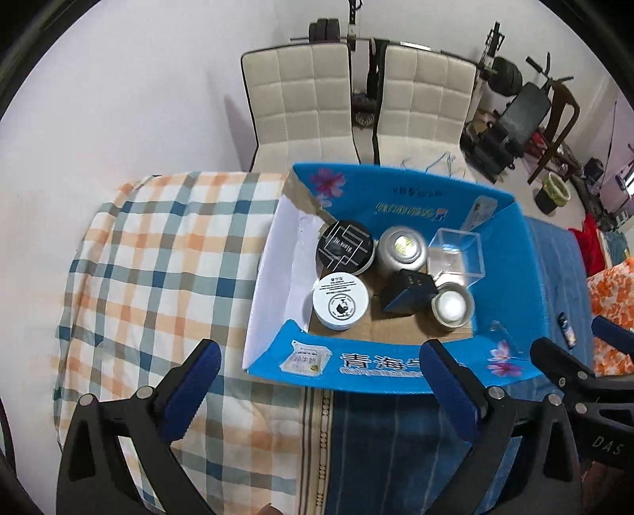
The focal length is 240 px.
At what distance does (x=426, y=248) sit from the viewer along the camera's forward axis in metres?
0.30

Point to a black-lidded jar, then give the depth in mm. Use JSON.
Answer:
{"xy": [344, 247], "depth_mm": 313}

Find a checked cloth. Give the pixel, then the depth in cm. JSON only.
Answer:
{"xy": [159, 254], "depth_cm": 37.0}

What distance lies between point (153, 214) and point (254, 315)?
354mm

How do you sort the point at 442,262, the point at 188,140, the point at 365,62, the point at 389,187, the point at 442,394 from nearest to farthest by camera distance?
1. the point at 442,394
2. the point at 389,187
3. the point at 442,262
4. the point at 188,140
5. the point at 365,62

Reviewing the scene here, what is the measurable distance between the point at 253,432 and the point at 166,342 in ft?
0.62

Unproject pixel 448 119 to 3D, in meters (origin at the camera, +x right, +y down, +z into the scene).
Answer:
(0.544, -0.632, 0.773)

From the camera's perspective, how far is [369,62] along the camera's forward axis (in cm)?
132.0

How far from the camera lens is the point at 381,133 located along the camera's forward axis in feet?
2.89

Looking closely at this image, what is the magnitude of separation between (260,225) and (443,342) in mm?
331

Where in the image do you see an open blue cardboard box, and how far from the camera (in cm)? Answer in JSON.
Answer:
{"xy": [511, 273], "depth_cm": 25.5}

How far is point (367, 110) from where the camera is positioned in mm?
1463

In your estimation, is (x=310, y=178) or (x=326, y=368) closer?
(x=326, y=368)

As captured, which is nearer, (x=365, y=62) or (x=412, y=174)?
(x=412, y=174)

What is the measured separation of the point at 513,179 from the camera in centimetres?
134.9

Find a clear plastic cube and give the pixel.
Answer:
[456,254]

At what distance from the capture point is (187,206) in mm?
407

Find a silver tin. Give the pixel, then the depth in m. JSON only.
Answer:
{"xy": [401, 250], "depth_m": 0.298}

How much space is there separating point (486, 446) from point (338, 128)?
40.76 inches

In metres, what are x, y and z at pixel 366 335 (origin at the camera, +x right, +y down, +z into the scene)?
(0.062, 0.088, 0.310)

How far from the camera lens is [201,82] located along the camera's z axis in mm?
602

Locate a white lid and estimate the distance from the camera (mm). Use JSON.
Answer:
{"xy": [452, 305], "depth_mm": 290}

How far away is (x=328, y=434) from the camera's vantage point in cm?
26.1
